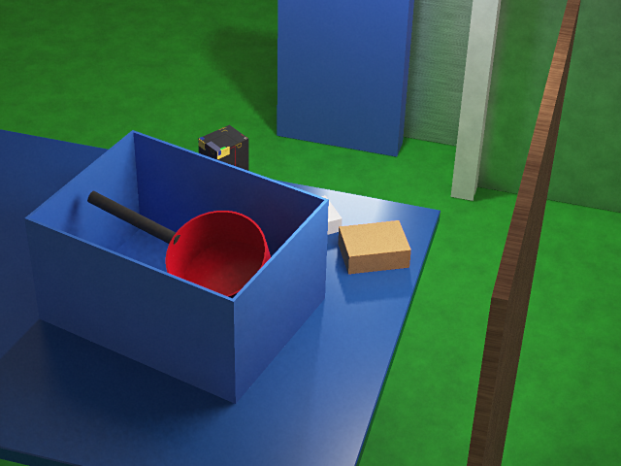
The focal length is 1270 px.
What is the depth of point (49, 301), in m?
2.165
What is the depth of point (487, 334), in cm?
155.2
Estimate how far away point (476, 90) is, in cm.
355.3
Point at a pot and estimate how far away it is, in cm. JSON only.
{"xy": [204, 246], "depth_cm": 220.1}
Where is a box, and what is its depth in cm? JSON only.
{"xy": [374, 247], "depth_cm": 231.5}
